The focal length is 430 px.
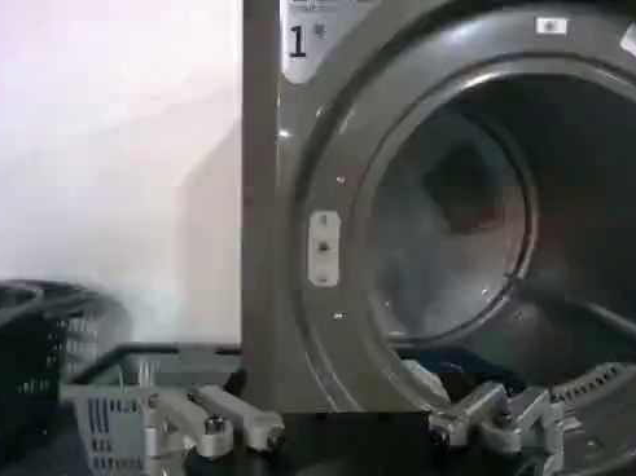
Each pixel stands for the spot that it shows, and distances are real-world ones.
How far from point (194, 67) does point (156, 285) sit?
25.4 cm

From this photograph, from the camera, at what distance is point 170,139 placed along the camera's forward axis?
1.600 ft

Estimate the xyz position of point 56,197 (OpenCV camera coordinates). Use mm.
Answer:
(-295, -46, 480)

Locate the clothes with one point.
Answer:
(428, 379)

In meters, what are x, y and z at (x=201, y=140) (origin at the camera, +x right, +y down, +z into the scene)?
(-0.134, -0.112, 0.492)

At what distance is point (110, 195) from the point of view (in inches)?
19.15

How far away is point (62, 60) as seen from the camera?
0.467 metres

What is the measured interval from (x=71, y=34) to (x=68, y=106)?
0.078 meters

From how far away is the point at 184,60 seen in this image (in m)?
0.480

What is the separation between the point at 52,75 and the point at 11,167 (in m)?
0.112

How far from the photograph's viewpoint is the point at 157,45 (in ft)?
1.561

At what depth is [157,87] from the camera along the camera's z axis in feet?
1.575

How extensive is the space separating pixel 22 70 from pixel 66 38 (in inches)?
2.34

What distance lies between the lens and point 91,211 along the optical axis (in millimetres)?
486

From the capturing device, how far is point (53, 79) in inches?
18.43
